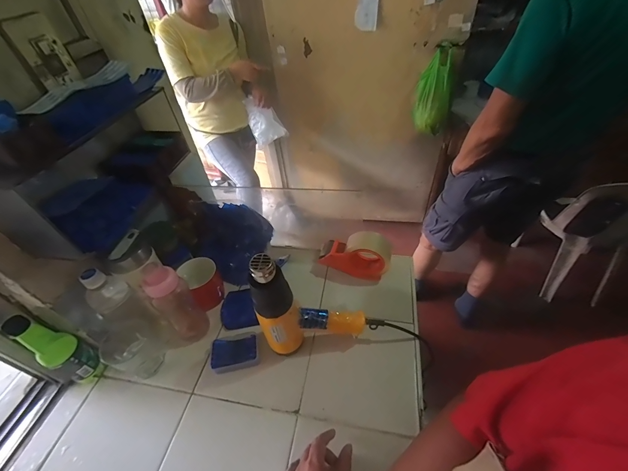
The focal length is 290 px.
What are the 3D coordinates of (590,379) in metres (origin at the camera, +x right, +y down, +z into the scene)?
(0.208, 0.108, 0.220)

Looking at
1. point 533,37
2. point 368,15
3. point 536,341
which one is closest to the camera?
point 533,37

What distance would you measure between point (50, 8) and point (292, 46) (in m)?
1.150

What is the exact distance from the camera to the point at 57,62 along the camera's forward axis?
44.7 centimetres

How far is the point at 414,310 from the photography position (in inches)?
24.86

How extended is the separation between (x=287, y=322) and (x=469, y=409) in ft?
0.918

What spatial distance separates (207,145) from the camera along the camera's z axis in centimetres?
148.3

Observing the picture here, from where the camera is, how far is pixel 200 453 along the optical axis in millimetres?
480

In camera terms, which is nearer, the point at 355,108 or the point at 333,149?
the point at 355,108

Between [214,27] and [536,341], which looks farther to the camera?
[536,341]

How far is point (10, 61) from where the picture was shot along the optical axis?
407 mm

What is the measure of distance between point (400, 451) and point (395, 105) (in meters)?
1.539

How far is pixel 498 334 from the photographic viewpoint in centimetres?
159.5

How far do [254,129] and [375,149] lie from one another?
74.3cm

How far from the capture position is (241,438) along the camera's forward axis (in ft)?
1.612

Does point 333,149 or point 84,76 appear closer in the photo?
point 84,76

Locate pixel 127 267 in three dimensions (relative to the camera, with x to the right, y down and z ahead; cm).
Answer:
(-35.1, 6.0, 54.8)

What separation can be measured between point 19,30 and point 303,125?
1.423 m

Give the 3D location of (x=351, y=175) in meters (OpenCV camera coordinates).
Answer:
(0.251, -0.396, 1.931)

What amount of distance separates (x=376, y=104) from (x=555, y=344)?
1557 mm

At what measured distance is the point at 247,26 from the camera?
144.7 centimetres

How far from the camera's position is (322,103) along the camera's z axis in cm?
162.3

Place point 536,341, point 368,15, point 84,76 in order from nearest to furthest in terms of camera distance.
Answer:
1. point 84,76
2. point 368,15
3. point 536,341
